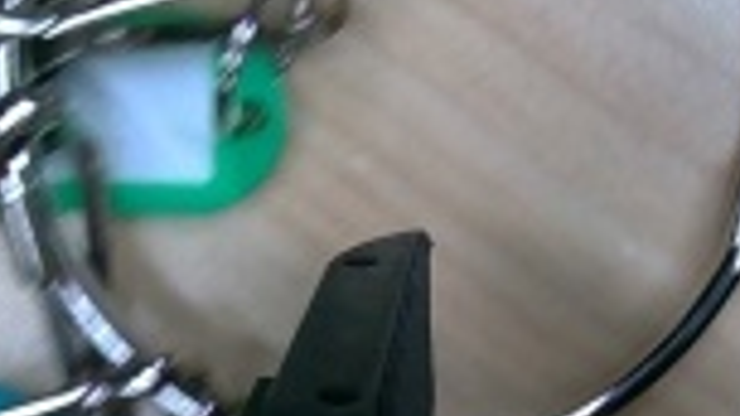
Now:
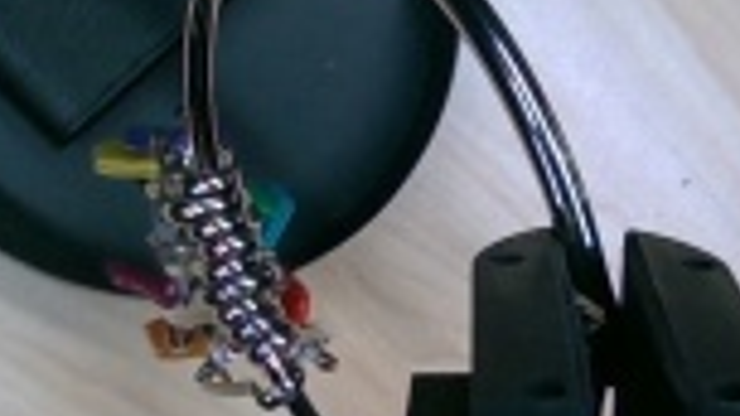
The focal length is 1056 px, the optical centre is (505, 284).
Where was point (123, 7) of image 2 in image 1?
out of view
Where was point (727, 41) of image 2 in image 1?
out of view
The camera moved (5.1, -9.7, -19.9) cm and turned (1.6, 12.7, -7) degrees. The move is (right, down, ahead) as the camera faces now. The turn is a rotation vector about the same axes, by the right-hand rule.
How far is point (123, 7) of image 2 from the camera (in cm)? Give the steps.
Same point in image 1: out of view, so can't triangulate
Depth ≈ 28.6 cm
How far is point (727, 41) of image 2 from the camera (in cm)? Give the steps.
Same point in image 1: out of view, so can't triangulate
Depth ≈ 34.7 cm
